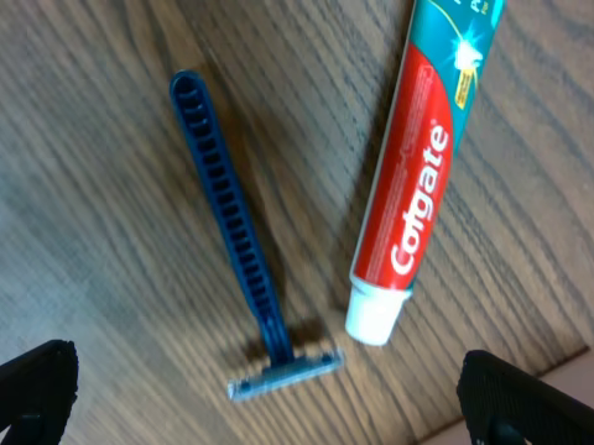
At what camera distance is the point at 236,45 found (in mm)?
121

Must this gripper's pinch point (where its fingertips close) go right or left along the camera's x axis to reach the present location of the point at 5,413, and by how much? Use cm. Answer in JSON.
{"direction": "left", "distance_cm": 4.4}

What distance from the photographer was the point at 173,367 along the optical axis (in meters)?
0.153

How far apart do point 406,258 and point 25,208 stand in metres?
0.124

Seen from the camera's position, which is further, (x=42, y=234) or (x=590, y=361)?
(x=590, y=361)

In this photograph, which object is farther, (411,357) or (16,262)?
(411,357)

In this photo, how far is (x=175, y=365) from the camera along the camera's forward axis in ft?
0.502

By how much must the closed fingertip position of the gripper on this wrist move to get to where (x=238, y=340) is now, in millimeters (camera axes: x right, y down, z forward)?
(-15, 12, 60)

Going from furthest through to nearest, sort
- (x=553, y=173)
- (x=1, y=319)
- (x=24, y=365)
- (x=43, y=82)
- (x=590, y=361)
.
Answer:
(x=590, y=361)
(x=553, y=173)
(x=1, y=319)
(x=43, y=82)
(x=24, y=365)

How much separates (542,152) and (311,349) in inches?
4.49

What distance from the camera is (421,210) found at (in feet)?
0.419

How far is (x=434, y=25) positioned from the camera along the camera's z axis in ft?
0.385

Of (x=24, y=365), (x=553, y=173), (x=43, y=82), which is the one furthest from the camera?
(x=553, y=173)

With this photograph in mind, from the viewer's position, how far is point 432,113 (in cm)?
12.1

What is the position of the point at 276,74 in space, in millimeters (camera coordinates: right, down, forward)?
(-7, -46, 126)

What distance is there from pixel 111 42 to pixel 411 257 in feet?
0.369

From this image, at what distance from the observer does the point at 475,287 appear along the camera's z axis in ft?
0.550

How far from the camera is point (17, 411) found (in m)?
0.072

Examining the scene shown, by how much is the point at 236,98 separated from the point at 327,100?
29mm

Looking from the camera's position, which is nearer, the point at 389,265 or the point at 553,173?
the point at 389,265

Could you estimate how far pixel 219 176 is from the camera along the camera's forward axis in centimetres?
12.5

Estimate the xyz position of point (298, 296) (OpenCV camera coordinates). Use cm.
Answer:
(0.0, 2.8, 15.3)

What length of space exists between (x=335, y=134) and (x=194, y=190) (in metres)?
0.051

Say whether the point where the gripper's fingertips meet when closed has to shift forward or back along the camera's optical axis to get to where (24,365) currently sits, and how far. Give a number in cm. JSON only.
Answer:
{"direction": "back", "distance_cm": 2.1}

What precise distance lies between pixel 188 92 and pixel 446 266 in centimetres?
11.5

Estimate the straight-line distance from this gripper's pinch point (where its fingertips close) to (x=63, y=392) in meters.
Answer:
0.046

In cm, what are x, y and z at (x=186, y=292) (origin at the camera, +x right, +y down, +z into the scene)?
(-4.0, 2.5, 14.4)
